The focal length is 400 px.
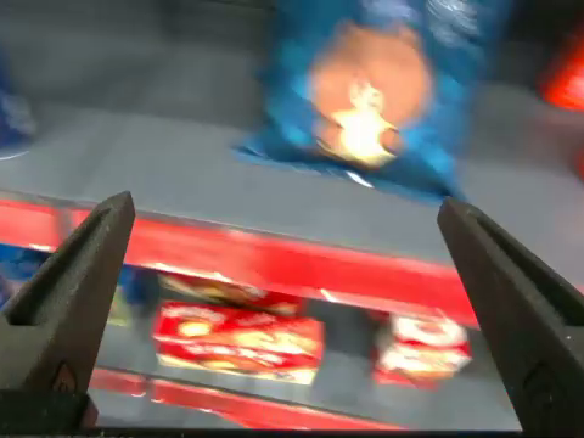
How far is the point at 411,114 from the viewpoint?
29.9 centimetres

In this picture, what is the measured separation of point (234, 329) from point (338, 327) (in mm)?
203

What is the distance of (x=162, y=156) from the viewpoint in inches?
13.61

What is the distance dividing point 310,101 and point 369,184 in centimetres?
9.0

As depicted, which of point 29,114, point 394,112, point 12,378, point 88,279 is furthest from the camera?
point 29,114

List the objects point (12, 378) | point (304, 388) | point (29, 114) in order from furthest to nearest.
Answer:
point (304, 388), point (29, 114), point (12, 378)

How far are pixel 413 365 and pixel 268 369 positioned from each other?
20.8cm

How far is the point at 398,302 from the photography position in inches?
12.78

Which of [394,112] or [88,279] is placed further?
[394,112]

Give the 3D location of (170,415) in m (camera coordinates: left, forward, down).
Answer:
(0.187, 0.610, 0.304)

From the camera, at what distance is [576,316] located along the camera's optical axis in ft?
0.279

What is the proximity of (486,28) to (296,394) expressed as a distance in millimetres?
526

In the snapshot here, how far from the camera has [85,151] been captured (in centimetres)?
34.1

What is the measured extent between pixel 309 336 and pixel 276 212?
0.967ft

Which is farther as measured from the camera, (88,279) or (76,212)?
(76,212)

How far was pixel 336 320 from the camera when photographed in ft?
2.255

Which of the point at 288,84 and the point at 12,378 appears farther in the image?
the point at 288,84

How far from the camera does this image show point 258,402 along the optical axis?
1.990 feet

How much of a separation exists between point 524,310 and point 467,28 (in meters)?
0.276

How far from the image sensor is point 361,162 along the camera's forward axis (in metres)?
0.323

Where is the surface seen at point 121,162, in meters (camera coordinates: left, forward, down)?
(0.147, 0.336, -0.049)

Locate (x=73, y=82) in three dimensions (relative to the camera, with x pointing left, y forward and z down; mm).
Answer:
(229, 406, -144)

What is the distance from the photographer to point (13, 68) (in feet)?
1.342
